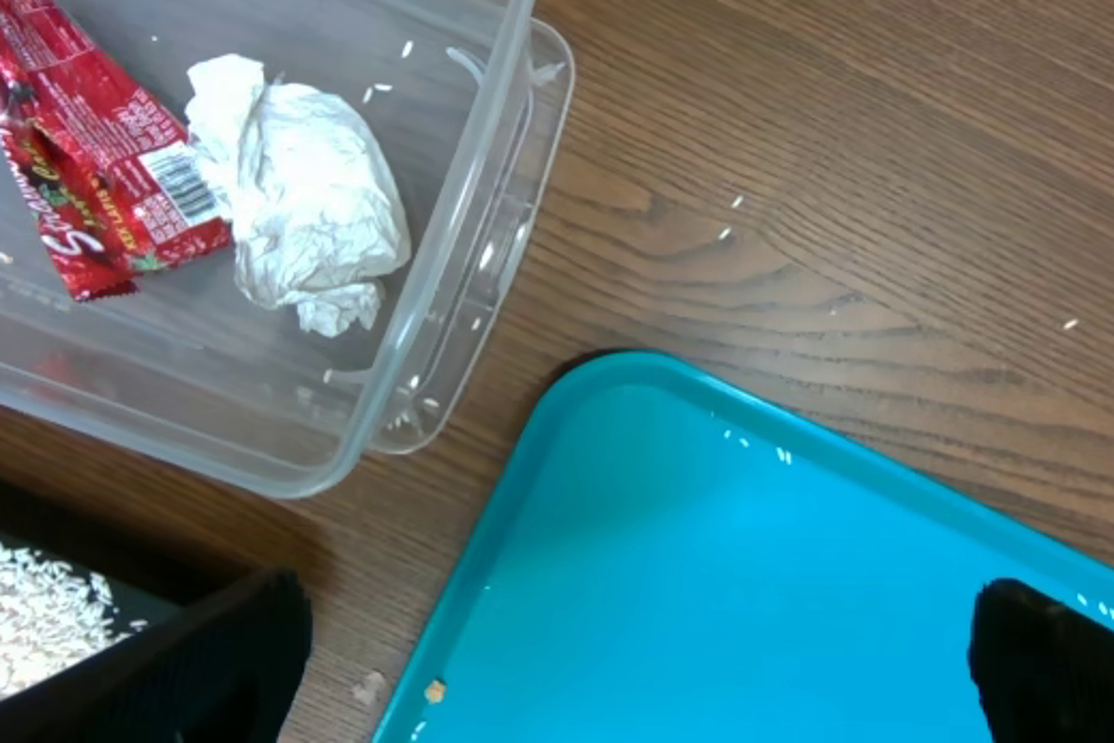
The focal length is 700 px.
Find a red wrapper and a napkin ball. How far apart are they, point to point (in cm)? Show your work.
Red wrapper: at (84, 176), depth ≈ 23.1 cm
Napkin ball: at (322, 187), depth ≈ 25.4 cm
Difference across the image ≈ 7.0 cm
Depth difference = 25.4 - 23.1 = 2.3 cm
Straight-line distance = sqrt(difference across the image^2 + depth difference^2) = sqrt(7.0^2 + 2.3^2) = 7.4 cm
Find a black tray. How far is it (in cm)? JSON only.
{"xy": [31, 596], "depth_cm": 29.0}
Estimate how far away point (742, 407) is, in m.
0.301
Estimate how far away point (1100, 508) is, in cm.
31.9
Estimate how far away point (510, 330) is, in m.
0.302
